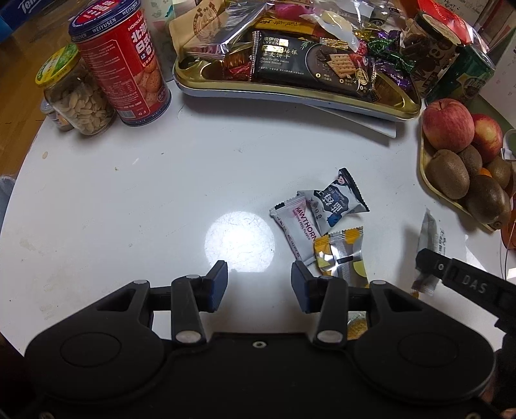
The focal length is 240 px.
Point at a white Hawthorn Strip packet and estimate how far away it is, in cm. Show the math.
Location: (292, 216)
Edges: (284, 201), (314, 251)
Apparent size = √((314 − 284)² + (251 − 201)²) = 58 px
Actual size ≈ 5.5 cm
Distance = focal length × actual size ÷ apparent size = 240 × 5.5 ÷ 58 = 22.8 cm
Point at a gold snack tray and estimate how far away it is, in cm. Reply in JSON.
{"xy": [199, 79], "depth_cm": 22.1}
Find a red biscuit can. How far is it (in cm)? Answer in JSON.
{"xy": [110, 34], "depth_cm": 13.3}
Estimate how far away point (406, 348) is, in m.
0.048
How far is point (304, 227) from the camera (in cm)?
21.8
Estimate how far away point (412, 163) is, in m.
0.264
